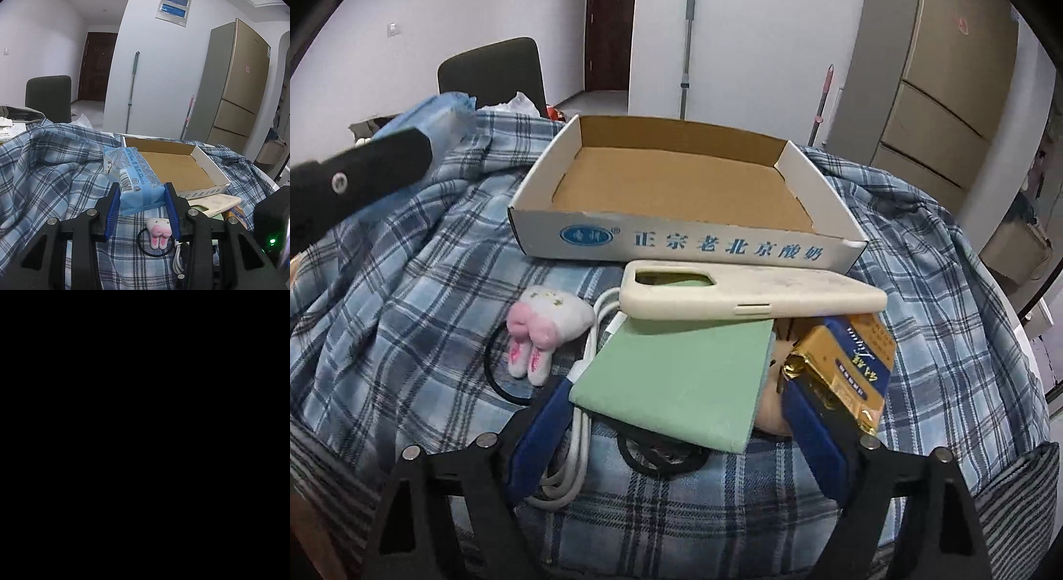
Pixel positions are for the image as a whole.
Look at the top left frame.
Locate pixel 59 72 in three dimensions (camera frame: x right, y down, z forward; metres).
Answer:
(-1.736, -1.523, 2.134)

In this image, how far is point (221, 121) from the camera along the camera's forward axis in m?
1.024

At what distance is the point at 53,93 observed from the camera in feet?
2.407

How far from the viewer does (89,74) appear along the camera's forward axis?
10.928 feet

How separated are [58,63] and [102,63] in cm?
153.9

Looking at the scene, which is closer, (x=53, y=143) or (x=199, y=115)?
(x=53, y=143)

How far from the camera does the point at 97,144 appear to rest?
307 mm

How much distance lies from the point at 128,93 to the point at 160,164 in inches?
44.59

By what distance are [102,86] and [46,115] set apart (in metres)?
3.177

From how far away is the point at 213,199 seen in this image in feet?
0.798

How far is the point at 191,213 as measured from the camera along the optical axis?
0.068 metres

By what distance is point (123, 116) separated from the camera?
1416 millimetres

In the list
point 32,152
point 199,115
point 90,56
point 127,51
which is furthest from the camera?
point 90,56

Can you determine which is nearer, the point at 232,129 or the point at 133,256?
the point at 133,256

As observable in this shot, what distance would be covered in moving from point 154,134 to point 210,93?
2.477 ft

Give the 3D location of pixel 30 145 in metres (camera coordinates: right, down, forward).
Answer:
(-0.200, -0.002, 0.178)

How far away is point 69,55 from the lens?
2277mm
